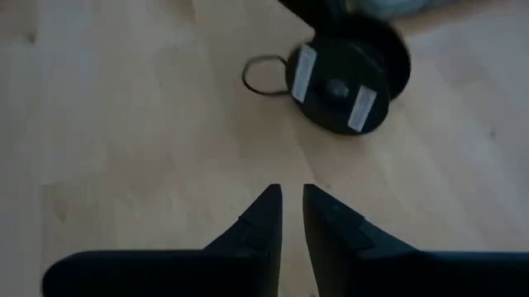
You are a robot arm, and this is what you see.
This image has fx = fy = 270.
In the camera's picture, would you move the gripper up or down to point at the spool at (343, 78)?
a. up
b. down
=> a
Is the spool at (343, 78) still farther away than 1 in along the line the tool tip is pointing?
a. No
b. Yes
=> b
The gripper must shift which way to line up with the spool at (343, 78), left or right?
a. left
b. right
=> b
